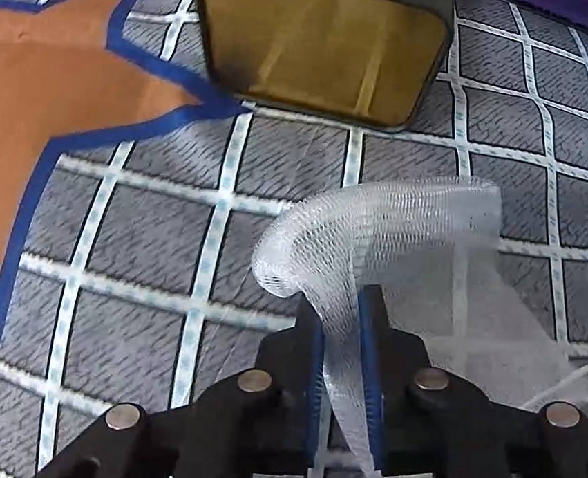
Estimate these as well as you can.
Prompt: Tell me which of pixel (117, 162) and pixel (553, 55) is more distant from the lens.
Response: pixel (553, 55)

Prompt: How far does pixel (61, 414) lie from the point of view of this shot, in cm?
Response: around 11.4 centimetres

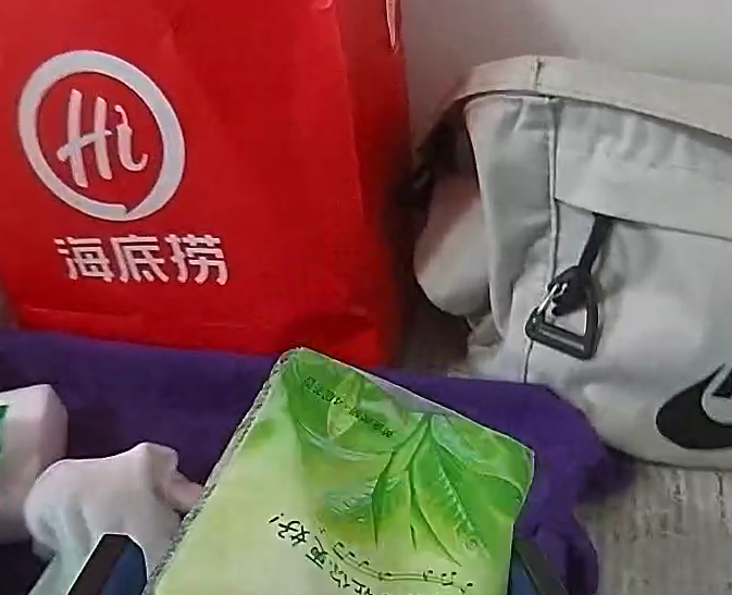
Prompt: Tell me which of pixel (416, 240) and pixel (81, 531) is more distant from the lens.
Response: pixel (416, 240)

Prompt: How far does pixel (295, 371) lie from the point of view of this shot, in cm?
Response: around 12.1 centimetres

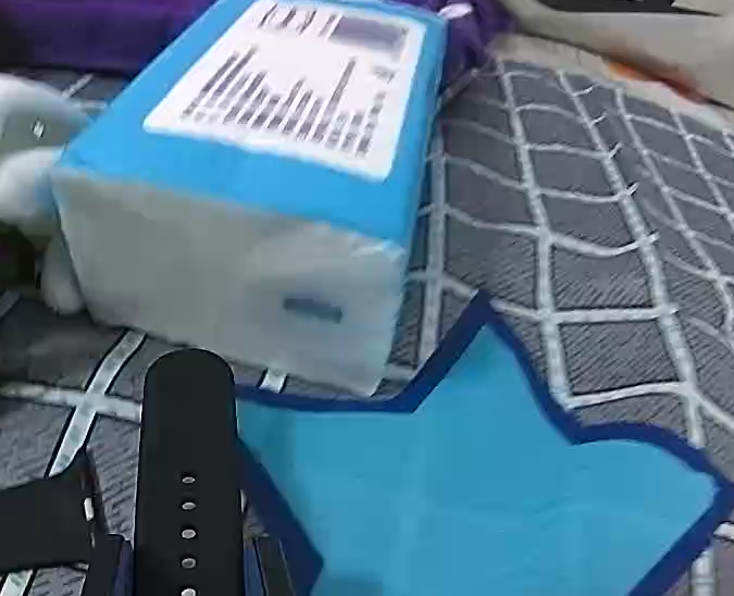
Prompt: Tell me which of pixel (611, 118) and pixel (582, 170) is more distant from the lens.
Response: pixel (611, 118)

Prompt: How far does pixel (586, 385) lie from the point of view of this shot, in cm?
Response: around 19.8 centimetres

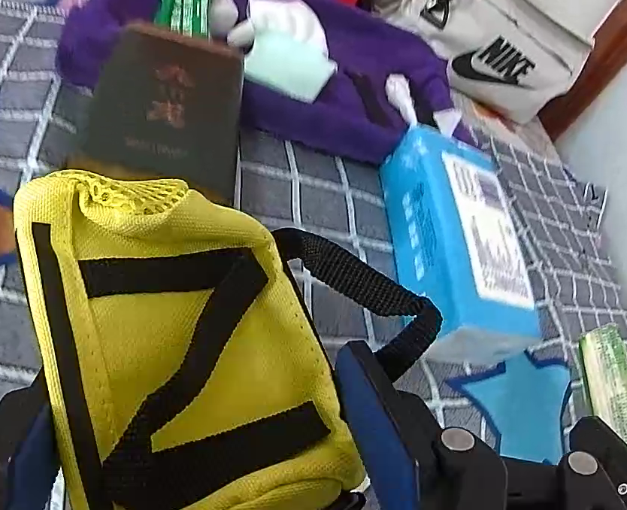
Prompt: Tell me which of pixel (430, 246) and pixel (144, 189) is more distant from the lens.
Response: pixel (430, 246)

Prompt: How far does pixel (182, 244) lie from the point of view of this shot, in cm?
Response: around 11.8 centimetres

